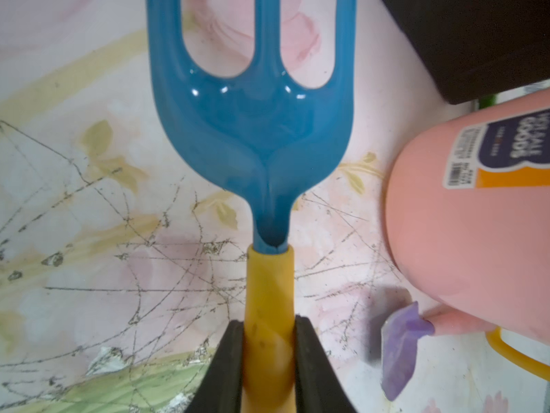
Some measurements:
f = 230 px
**Question:** The spot at column 511, row 72 — depth? (Unit: millimeters) Roughly is fine.
**Answer:** 233 mm

**Question:** Is the spot at column 188, row 313 more than 280 mm from where the picture was taken? Reply YES or NO.
**Answer:** NO

**Question:** Find out if the spot at column 519, row 192 is farther than 71 mm from the camera
Reply YES or NO.
**Answer:** YES

**Question:** i need the depth for the spot at column 399, row 377
(Unit: millimeters) Roughly is fine.
**Answer:** 228 mm

**Question:** The spot at column 250, row 274 — depth? (Unit: millimeters) Roughly is fine.
**Answer:** 81 mm

**Question:** Which is the closer of the two, the spot at column 476, row 313 or the spot at column 87, row 145?
**Answer:** the spot at column 87, row 145

